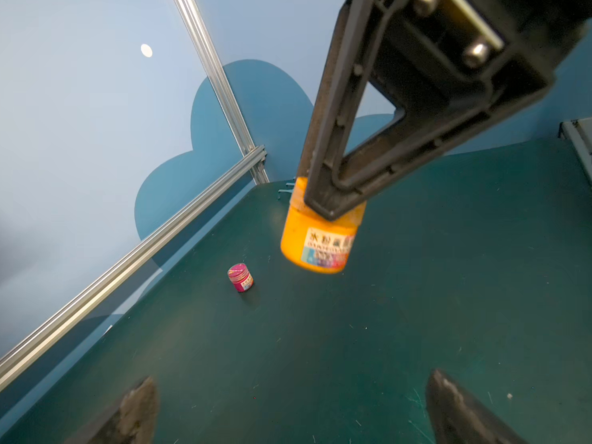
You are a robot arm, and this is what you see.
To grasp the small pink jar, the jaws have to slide left.
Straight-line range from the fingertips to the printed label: 45 millimeters.
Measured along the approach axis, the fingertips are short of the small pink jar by 286 millimeters.
